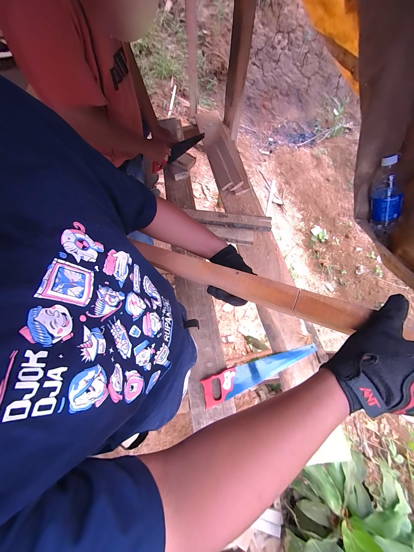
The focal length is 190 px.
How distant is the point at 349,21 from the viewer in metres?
0.739

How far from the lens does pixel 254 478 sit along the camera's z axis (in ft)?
0.637

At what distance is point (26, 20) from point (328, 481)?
1.814 metres

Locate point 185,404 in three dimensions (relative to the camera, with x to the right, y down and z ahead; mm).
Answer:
(-129, 768, 1140)

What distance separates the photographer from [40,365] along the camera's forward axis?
6.52 inches

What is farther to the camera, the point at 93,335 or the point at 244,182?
the point at 244,182

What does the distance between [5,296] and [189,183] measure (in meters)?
1.098

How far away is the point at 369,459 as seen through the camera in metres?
1.550

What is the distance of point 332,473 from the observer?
0.886 meters

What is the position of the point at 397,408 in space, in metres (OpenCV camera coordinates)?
(0.228, 0.159, 0.229)

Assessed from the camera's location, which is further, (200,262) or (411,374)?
(200,262)

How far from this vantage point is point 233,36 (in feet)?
3.252

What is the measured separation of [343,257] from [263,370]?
2006mm

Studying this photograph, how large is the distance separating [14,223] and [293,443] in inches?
13.82

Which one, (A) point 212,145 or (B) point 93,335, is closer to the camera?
(B) point 93,335

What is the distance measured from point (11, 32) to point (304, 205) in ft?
8.359

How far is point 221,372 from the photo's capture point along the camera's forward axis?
0.687m

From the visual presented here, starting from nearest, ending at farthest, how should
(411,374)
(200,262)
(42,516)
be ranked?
(42,516) < (411,374) < (200,262)

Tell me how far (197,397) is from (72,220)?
682 millimetres

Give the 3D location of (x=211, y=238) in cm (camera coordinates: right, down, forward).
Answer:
(1.0, -9.1, 46.9)

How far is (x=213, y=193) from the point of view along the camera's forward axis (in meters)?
2.195

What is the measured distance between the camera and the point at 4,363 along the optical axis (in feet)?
0.484

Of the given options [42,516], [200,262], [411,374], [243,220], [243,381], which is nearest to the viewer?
[42,516]
